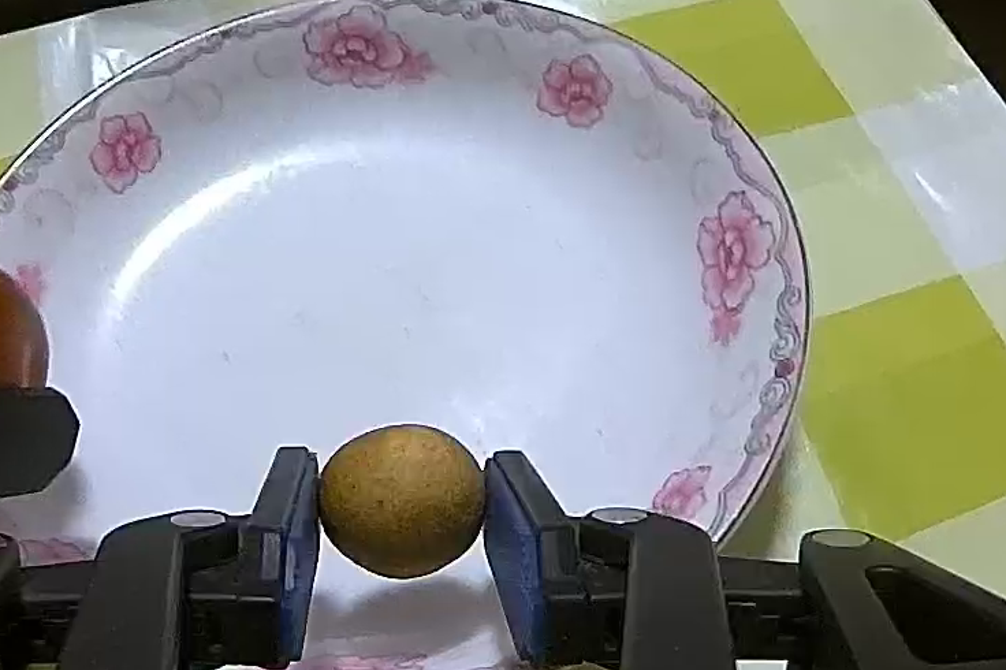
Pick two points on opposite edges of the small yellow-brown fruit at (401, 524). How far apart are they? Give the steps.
Physical size ~ 2.3 cm
Edge pixels: (401, 424), (401, 580)
Apparent size = 580 - 424 = 156 px
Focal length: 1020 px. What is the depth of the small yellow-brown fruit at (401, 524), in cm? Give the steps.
Distance = focal length * physical size / apparent size = 1020 * 2.3 / 156 = 15.0 cm
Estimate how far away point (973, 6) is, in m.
0.346
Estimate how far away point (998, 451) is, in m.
0.183
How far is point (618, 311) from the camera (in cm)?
21.3
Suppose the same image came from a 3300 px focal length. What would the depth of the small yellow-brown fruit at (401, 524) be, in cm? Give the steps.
Distance = focal length * physical size / apparent size = 3300 * 2.3 / 156 = 48.7 cm
